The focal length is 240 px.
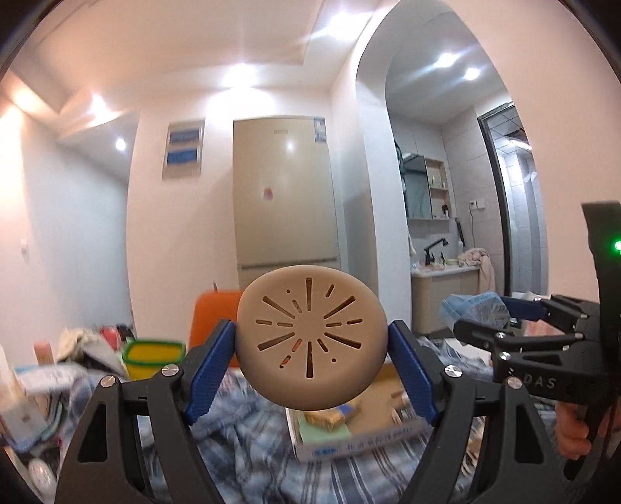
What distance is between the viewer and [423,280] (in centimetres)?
144.9

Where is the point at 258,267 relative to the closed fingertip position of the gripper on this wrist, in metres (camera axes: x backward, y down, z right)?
(-1.011, 0.007, -0.245)

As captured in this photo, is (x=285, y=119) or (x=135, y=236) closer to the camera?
(x=285, y=119)

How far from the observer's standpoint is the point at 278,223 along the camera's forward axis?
3.814ft

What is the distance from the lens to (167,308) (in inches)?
58.61

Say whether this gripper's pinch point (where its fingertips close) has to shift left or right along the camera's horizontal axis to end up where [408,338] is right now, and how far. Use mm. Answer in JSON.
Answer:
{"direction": "right", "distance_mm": 42}

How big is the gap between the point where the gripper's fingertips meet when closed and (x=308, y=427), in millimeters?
272

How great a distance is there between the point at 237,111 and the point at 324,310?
2.005 m

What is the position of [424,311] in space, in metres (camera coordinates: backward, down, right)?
(-1.448, 0.356, 0.779)

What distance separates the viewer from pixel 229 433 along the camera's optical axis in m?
0.254

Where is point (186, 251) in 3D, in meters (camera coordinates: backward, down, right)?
(-1.524, -0.052, -0.865)

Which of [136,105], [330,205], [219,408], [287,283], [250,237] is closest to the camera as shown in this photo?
[287,283]

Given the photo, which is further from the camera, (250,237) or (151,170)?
(151,170)

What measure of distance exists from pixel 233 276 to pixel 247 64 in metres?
1.651

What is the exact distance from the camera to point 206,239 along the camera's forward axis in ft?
5.105

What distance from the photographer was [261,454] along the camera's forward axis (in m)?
0.218

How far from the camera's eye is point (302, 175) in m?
1.192

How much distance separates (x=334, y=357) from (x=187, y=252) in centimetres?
167.4

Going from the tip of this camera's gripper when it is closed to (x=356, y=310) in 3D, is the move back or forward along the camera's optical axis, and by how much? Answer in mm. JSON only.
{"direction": "back", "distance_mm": 19}

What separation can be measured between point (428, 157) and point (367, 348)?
7.973ft

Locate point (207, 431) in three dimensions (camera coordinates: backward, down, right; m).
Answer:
(-0.238, 0.233, -0.137)

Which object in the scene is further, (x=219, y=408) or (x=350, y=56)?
(x=350, y=56)

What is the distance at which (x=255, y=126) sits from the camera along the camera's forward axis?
3.714ft

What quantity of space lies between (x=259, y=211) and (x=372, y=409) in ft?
3.307

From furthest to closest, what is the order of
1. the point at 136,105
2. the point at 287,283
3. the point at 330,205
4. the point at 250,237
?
1. the point at 136,105
2. the point at 330,205
3. the point at 250,237
4. the point at 287,283

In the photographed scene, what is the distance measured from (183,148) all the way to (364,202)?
4.623 feet

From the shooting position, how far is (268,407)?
35.8 cm
